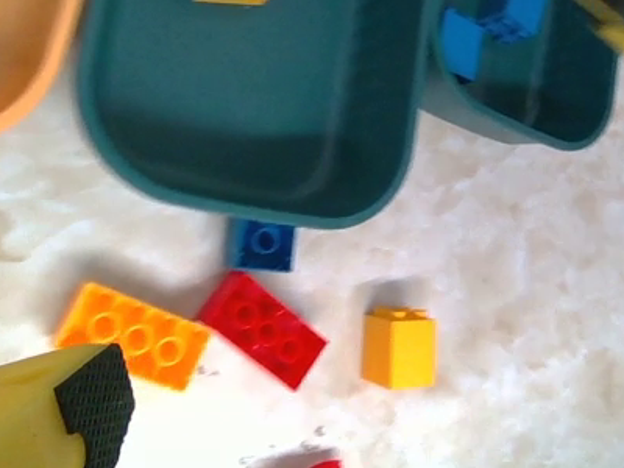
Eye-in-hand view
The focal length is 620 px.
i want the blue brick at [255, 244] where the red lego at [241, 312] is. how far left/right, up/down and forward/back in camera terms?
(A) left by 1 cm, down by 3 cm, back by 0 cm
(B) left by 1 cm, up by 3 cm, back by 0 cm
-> A
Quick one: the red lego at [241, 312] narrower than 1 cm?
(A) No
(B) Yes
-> A
